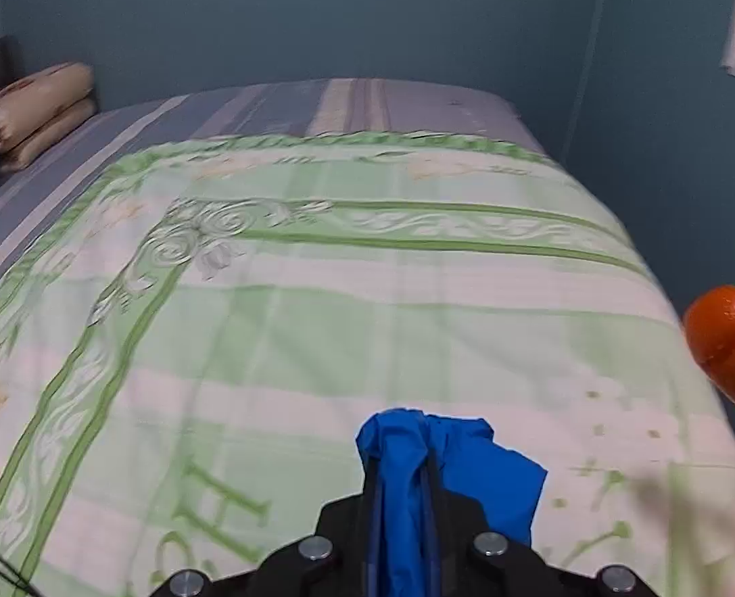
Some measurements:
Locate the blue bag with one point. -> (404, 524)
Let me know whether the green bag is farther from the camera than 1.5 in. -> I don't see any green bag in this image.
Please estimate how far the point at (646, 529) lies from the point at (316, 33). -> 66.3 in
